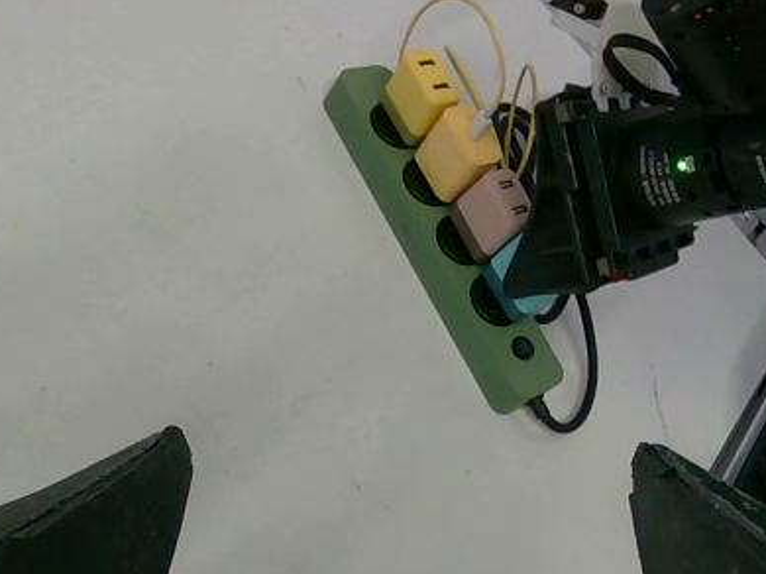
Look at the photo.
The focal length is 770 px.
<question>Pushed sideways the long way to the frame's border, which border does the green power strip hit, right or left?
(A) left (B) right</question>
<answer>(A)</answer>
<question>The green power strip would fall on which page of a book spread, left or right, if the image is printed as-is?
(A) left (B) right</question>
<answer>(B)</answer>
